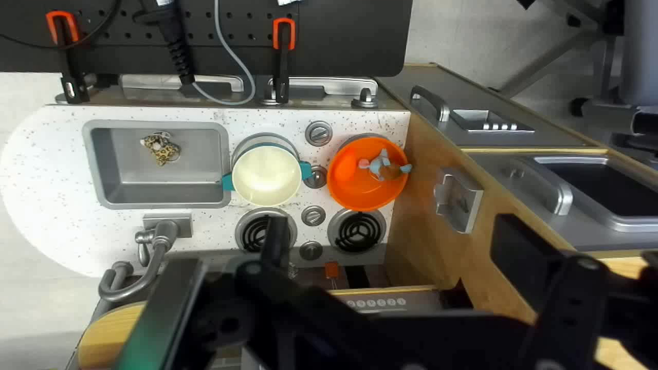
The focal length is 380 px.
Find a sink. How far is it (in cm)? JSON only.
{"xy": [153, 203], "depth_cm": 77.5}
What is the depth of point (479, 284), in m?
0.531
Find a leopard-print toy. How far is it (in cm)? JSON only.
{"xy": [160, 148], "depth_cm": 78.5}
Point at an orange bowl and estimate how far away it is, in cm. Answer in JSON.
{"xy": [360, 195], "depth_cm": 73.8}
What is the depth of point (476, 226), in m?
0.534
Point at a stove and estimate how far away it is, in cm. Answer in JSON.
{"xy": [308, 197], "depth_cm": 78.0}
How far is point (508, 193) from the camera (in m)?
0.475
